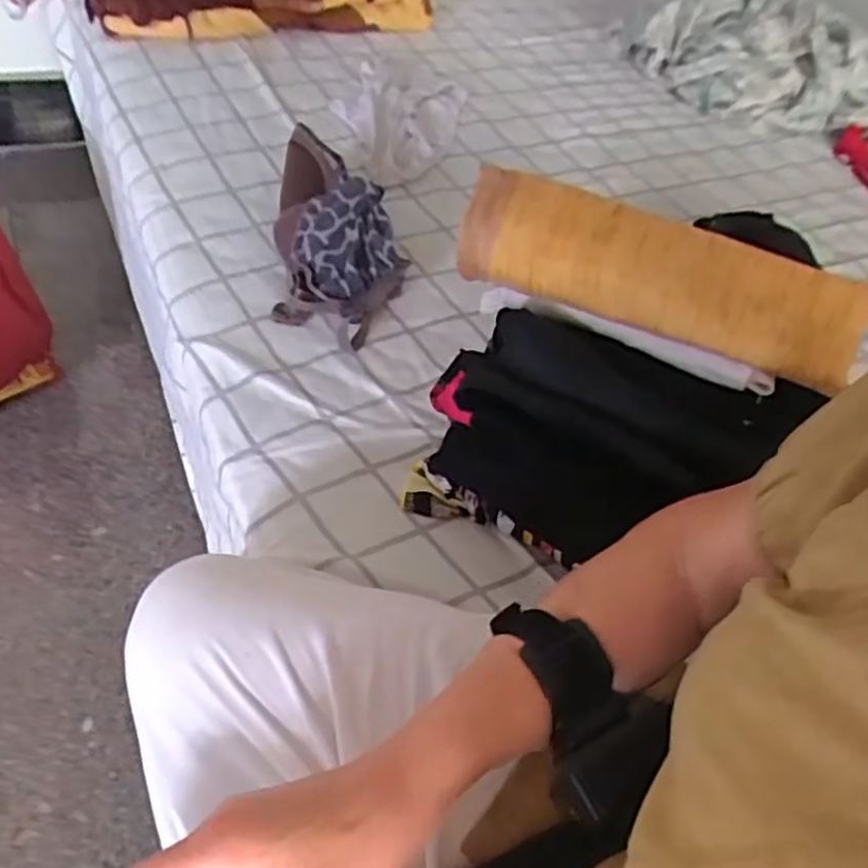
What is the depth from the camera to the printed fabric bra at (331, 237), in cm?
71.0
